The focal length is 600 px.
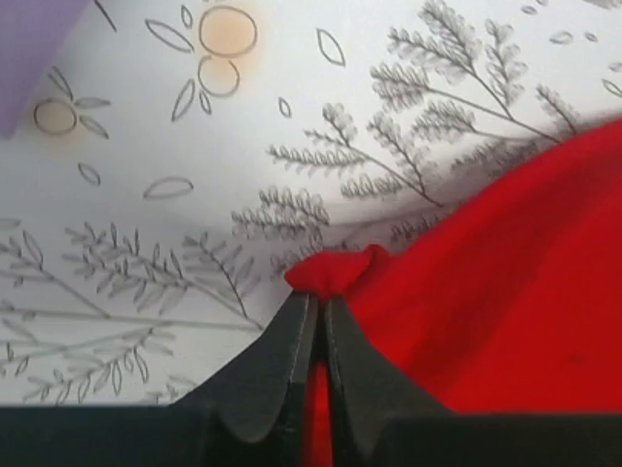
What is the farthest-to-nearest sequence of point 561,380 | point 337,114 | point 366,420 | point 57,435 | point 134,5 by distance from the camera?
1. point 561,380
2. point 337,114
3. point 134,5
4. point 366,420
5. point 57,435

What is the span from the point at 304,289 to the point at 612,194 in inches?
3.75

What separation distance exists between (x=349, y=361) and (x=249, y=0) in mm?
83

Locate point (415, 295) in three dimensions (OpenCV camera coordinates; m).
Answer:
(0.030, 0.018, 0.171)

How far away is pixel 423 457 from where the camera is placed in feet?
0.104

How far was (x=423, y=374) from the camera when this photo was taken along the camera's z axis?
18.1cm

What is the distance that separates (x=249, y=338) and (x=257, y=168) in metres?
0.049

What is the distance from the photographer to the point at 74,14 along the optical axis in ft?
0.379

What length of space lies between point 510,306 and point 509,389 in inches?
1.30

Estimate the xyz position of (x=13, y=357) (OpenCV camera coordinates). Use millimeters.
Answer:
(-75, 31, 152)

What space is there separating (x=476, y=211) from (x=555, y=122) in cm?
3.3

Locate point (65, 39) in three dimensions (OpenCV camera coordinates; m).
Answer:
(-0.048, -0.038, 0.117)

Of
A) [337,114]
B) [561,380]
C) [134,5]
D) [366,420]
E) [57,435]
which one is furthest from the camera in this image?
[561,380]

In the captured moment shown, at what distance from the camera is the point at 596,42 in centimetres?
15.8

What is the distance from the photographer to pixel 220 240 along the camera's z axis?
15.3 centimetres

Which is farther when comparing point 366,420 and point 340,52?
point 340,52

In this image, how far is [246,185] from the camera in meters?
0.149

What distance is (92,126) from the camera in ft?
0.443

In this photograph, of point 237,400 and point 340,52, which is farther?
point 340,52

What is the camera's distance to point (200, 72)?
0.136 metres

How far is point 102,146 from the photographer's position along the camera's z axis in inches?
5.41

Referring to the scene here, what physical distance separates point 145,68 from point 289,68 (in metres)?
0.033

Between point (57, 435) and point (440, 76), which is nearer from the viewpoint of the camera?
point (57, 435)
